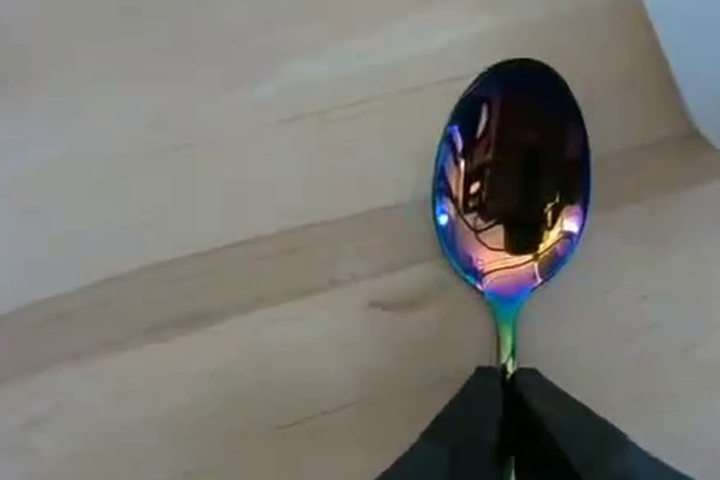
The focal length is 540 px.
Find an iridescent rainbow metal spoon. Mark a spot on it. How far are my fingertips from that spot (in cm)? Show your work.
Where the fingertips would meet: pixel (489, 390), depth ≈ 11.0 cm
Iridescent rainbow metal spoon: pixel (510, 198), depth ≈ 10.3 cm
Forward = object depth − fingertip depth = 10.3 − 11.0 = -0.7 cm
Right of the fingertips ≈ 0.3 cm
Down from the fingertips ≈ -3.8 cm
Distance = √(forward² + right² + down²) = √((-0.7)² + 0.3² + (-3.8)²) = 3.9 cm
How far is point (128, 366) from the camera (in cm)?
11.0
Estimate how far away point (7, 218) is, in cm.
11.0
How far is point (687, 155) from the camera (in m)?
0.112
